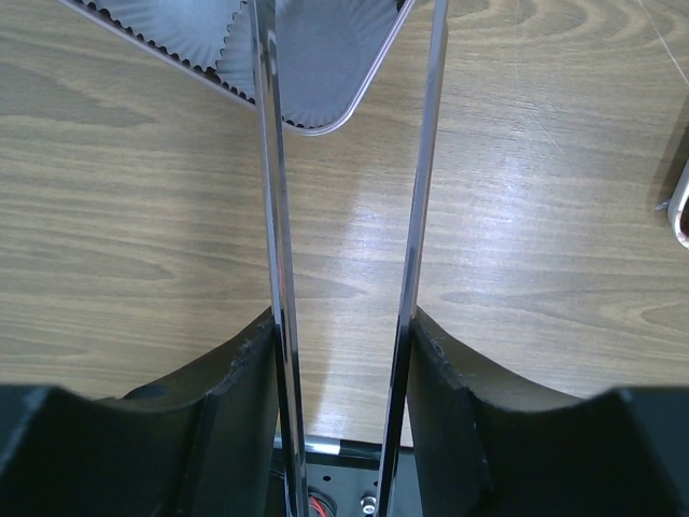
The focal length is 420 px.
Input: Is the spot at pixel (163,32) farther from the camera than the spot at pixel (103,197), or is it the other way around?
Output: the spot at pixel (103,197)
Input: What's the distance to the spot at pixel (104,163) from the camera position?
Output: 9.3 inches
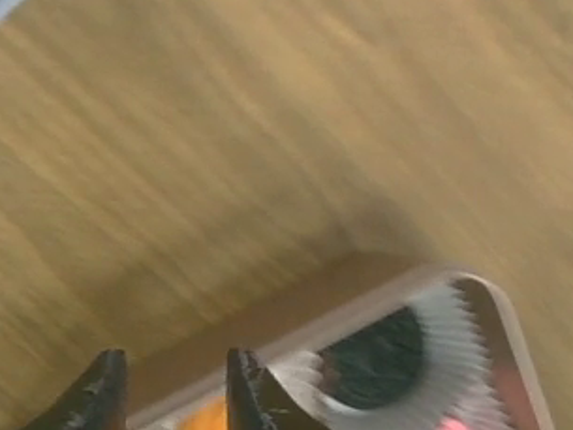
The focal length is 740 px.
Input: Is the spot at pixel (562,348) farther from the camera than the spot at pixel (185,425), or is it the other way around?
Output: the spot at pixel (562,348)
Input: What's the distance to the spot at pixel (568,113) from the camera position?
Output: 12.9 inches
